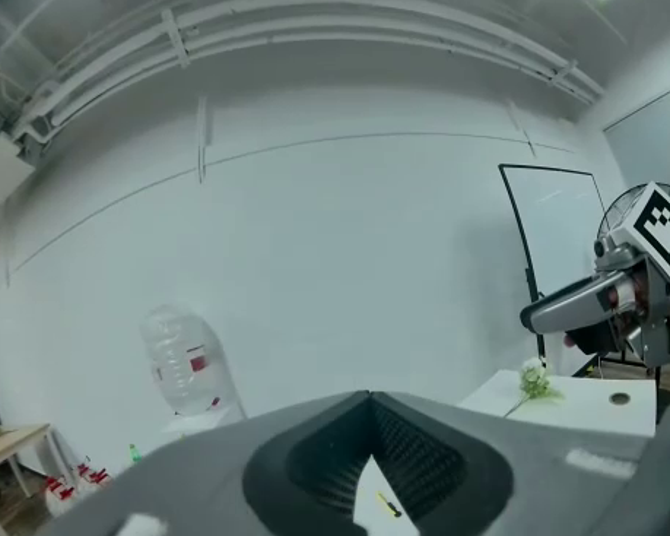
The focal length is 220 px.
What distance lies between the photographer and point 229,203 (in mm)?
1117

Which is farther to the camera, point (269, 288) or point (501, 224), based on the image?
point (501, 224)

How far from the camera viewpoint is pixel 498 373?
27.64 inches

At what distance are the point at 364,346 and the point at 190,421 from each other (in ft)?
2.858

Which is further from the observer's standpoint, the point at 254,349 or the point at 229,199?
the point at 229,199

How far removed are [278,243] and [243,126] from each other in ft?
2.614

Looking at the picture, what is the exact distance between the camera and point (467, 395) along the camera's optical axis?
1017 millimetres

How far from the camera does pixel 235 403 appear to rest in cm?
95.3

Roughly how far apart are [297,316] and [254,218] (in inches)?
21.36

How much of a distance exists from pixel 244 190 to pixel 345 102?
853 mm

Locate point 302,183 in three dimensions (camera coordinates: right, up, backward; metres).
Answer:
(-0.176, 0.452, -1.148)

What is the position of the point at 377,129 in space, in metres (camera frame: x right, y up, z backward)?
(0.240, 0.862, -1.224)

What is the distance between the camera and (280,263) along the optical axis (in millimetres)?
1086

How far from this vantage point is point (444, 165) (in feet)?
3.959

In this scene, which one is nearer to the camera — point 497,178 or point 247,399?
point 247,399

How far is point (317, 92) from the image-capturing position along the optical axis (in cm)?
126.2

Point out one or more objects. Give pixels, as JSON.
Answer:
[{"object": "knife", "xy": [390, 506]}]

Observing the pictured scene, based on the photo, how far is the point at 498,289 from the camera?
3.644 ft
